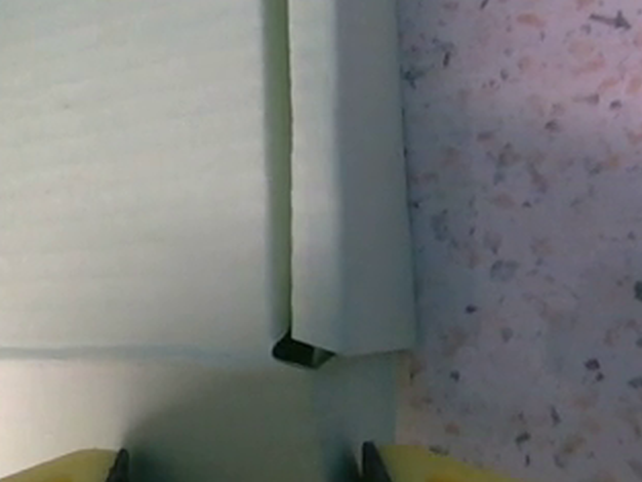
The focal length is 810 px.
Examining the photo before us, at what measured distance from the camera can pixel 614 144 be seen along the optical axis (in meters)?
0.114

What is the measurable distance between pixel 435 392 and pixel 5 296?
61 millimetres

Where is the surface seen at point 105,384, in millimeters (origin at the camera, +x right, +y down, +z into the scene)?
(-26, 17, 94)

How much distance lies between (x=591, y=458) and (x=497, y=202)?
3.6cm

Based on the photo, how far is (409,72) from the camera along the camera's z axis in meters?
0.125

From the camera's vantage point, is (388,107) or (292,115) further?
(388,107)

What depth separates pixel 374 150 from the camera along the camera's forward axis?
0.103 m

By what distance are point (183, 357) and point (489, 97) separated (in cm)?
6.1

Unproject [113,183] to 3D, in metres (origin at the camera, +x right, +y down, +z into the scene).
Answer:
(-0.025, -0.007, 0.096)

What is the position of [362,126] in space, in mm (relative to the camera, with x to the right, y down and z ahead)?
(5, -14, 99)

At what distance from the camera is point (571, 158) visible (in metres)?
0.116

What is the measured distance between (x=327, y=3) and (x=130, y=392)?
0.050m

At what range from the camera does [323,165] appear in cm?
8.8

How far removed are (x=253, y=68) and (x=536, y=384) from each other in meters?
0.059

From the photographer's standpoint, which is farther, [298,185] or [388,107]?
[388,107]

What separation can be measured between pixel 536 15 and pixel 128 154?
64 mm

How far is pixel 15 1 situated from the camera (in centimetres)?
10.6

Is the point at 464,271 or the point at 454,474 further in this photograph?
the point at 464,271

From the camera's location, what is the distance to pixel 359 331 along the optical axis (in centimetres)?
9.2

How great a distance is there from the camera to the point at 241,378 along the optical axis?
0.088m

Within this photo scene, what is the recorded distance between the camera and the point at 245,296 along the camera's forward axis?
0.089 meters
